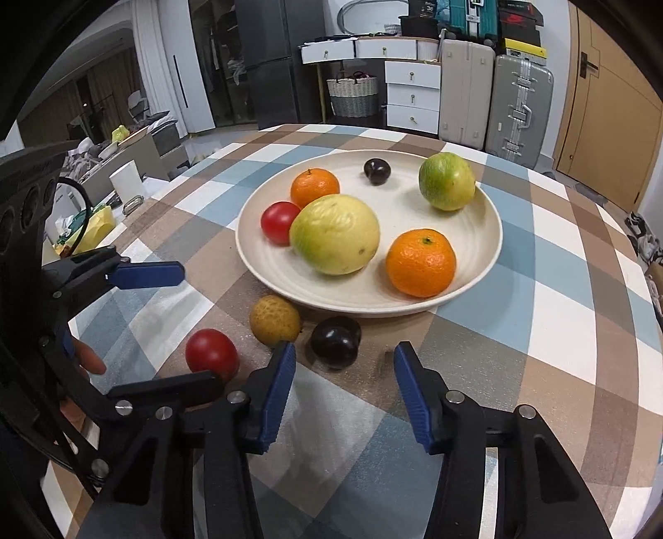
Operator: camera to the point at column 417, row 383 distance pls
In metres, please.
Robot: about 0.083 m
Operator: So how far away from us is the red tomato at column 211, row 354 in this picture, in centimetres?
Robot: about 10.9 cm
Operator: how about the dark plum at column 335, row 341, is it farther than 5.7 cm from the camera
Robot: yep
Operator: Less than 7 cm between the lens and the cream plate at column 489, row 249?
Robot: nope
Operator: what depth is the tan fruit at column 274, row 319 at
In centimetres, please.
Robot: about 12.4 cm
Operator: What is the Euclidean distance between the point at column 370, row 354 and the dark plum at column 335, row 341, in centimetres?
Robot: about 2.8 cm
